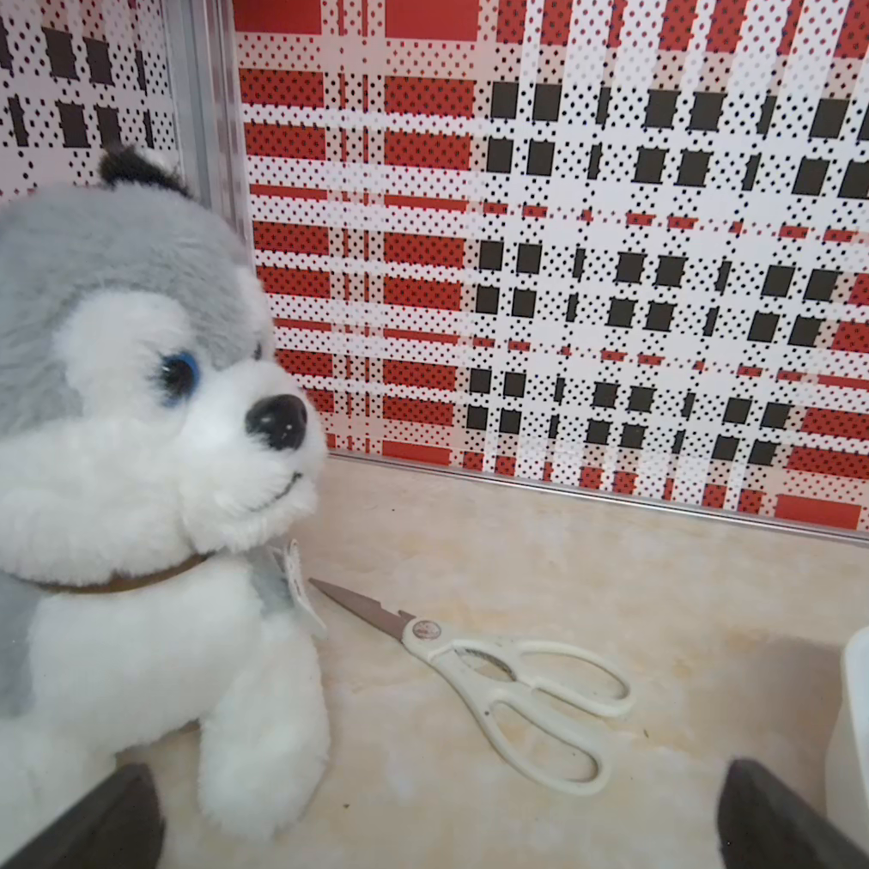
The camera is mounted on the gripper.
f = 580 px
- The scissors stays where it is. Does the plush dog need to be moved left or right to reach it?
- Right
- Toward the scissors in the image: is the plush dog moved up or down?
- Down
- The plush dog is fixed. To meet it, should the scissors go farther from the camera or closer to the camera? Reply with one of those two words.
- Closer
